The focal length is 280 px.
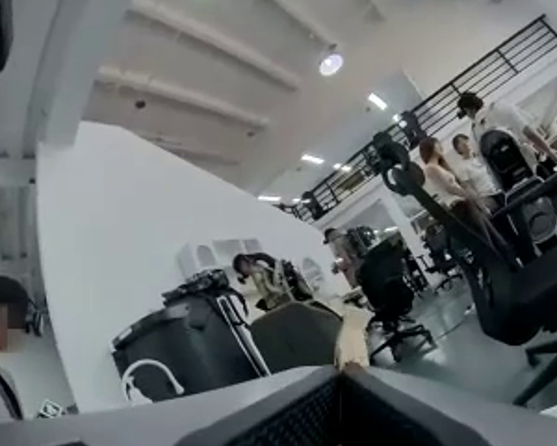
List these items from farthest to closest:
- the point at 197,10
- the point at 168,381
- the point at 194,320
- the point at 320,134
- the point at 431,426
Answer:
the point at 320,134
the point at 197,10
the point at 194,320
the point at 168,381
the point at 431,426

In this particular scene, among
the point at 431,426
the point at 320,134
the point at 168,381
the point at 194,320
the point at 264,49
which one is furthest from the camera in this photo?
the point at 320,134

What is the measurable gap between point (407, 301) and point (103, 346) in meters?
2.304

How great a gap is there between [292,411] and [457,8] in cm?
656.6

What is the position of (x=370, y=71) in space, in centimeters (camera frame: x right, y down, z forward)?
(181.2, -322.1, 527.3)

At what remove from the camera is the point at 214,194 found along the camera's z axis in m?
3.624

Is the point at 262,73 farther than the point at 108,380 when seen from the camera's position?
Yes

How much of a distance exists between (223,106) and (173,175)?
3146 millimetres

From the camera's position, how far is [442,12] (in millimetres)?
4085

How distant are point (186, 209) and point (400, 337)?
99.68 inches

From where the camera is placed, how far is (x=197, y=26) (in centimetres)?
428.4

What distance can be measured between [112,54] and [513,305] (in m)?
5.753

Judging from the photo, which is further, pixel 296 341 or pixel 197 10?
pixel 197 10

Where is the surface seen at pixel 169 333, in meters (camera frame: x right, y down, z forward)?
(-0.491, 0.478, 1.200)

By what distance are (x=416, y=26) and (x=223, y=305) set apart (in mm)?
6055

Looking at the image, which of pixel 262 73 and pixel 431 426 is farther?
pixel 262 73

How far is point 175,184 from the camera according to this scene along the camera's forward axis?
3.167 m

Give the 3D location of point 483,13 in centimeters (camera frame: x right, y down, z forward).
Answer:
(361.9, -405.6, 365.2)

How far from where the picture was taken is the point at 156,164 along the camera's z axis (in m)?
3.129

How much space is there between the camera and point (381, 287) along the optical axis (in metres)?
2.418

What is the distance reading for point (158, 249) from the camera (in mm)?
2444

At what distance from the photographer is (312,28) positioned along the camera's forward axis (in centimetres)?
487.7

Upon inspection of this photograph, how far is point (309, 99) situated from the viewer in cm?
612.8
